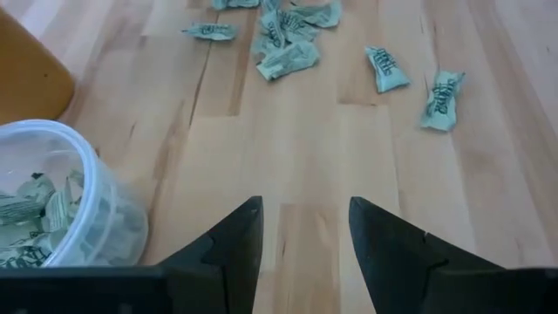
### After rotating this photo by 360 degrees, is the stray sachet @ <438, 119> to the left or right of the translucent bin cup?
right

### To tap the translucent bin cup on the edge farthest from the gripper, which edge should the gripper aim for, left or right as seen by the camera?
left

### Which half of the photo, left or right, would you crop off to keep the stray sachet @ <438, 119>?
left

